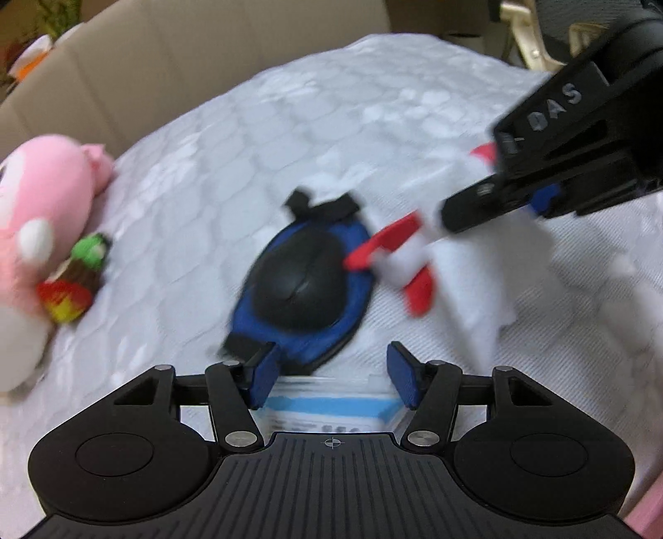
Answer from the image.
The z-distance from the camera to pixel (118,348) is 23.3 cm.
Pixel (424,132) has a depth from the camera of 29.6 cm.
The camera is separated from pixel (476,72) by 36.5 cm.
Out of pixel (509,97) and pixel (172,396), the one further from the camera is pixel (509,97).
